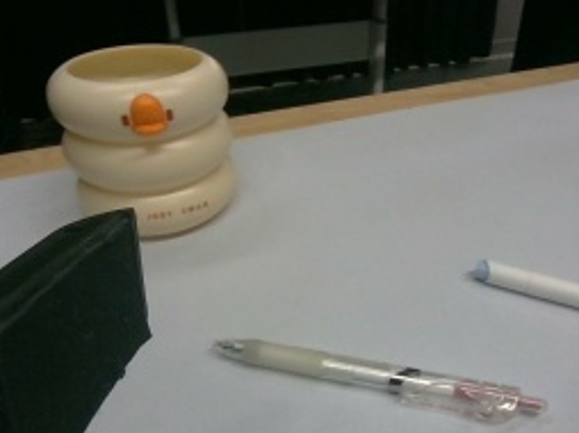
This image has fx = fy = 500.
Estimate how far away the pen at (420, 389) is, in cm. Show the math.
True size: about 14.8 cm
Edge pixels: (218, 352), (541, 412)
Size in the image = sqrt((541 - 218)^2 + (412 - 352)^2) = 329 px
Distance = focal length * true size / size in the image = 500 * 14.8 / 329 = 22.5 cm
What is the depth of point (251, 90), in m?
2.17
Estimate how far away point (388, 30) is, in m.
2.38
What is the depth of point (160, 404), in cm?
21.3
